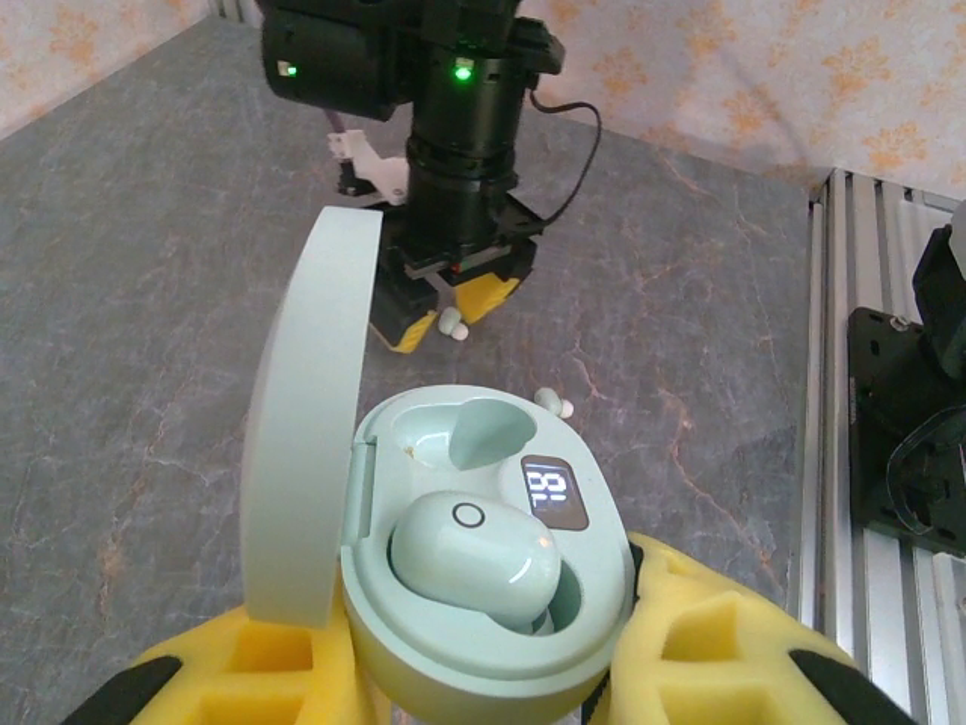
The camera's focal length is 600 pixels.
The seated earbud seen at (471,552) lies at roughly 70 mm from the camera.
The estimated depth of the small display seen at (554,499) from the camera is 88 mm.
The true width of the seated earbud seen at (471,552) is 14 mm.
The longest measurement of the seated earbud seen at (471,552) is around 20 mm.
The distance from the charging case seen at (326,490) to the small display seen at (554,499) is 39 mm.
